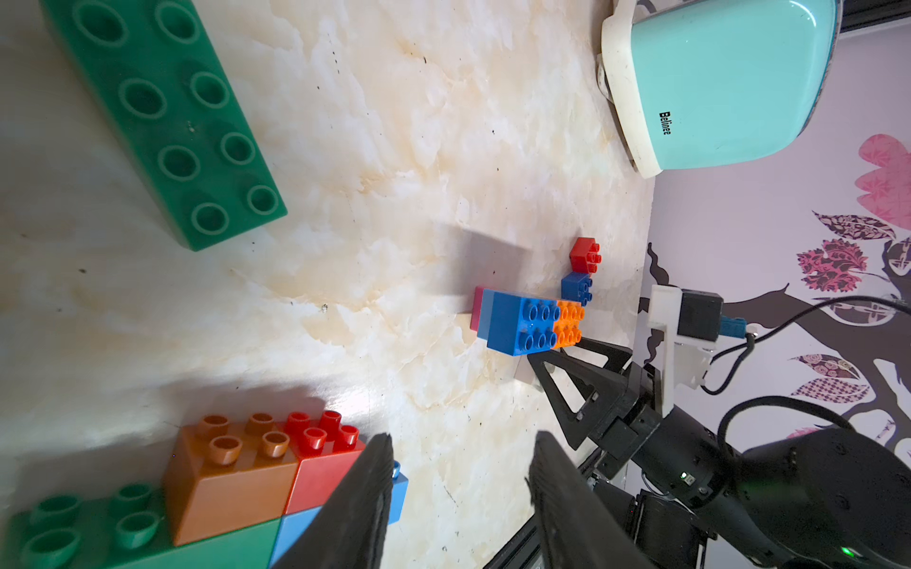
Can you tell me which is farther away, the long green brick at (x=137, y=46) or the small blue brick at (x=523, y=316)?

small blue brick

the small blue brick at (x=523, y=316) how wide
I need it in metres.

0.031

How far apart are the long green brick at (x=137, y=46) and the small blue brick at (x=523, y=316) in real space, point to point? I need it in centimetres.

17.3

